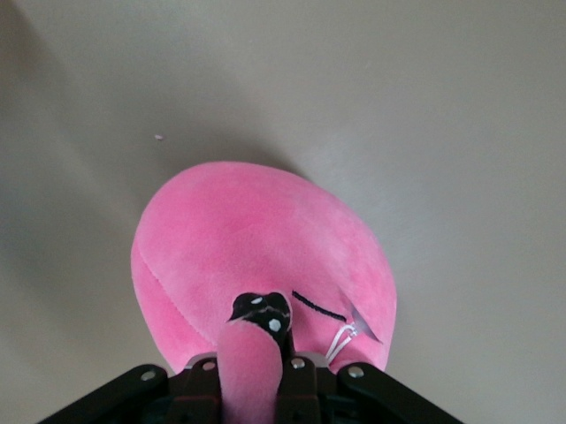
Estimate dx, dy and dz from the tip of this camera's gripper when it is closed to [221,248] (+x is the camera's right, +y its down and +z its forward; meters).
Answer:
(-0.022, -0.042, 0.013)

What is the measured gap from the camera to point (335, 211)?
0.261 m

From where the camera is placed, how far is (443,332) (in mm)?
344

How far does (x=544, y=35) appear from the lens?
30.3 cm

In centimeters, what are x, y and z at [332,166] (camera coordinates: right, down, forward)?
(4.5, -4.5, 32.5)

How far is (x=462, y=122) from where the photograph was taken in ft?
1.035

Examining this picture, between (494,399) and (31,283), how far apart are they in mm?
495

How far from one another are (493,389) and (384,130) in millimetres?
289

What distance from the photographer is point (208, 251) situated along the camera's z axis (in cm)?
17.8

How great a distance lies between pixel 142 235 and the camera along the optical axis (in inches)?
8.01

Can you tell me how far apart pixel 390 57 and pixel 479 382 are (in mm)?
336

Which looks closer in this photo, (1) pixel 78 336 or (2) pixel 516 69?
(2) pixel 516 69

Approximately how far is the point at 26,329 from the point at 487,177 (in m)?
0.491

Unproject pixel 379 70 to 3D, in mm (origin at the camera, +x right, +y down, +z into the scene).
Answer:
(87, -131, 312)

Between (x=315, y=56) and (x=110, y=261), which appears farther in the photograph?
(x=110, y=261)

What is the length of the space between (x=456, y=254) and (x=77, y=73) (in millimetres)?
403

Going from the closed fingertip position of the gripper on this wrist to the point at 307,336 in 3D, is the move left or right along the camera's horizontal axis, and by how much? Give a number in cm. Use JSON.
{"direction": "right", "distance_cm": 2.1}

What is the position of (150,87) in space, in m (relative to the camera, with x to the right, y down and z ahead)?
(-0.126, -0.118, 0.320)

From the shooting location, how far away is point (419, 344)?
0.346 metres

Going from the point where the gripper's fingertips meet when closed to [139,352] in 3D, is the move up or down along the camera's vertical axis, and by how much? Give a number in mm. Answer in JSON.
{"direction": "down", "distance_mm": 86}

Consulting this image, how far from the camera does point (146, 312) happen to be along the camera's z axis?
0.189 metres

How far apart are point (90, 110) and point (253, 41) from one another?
0.553 ft

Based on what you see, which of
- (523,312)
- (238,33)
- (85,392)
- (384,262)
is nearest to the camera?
(384,262)

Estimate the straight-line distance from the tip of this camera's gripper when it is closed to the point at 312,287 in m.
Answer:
0.034

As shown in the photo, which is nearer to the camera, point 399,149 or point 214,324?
point 214,324

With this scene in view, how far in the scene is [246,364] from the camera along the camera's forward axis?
0.103 meters

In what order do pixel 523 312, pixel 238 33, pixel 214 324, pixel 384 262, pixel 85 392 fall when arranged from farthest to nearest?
pixel 85 392 → pixel 523 312 → pixel 238 33 → pixel 384 262 → pixel 214 324
